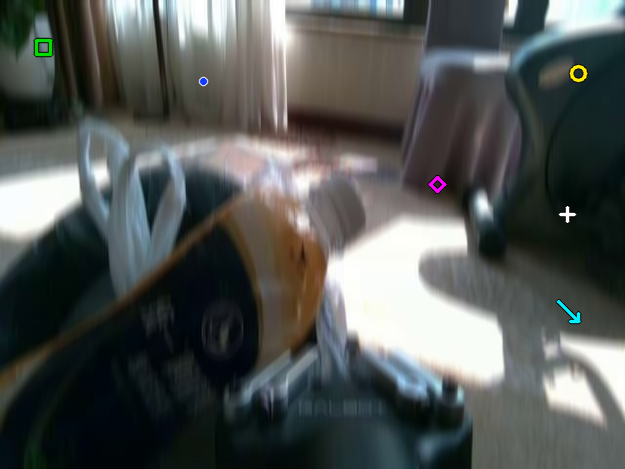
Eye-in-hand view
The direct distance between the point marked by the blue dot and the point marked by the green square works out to 2.7 feet.
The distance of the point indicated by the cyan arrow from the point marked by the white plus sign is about 1.2 feet.
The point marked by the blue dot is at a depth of 6.9 feet.
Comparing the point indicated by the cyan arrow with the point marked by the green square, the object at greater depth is the point marked by the green square.
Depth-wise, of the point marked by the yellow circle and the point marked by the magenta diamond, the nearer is the point marked by the yellow circle.
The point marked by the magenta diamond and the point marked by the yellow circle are 1.9 feet apart.
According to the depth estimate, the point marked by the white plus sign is 3.5 feet from the camera.
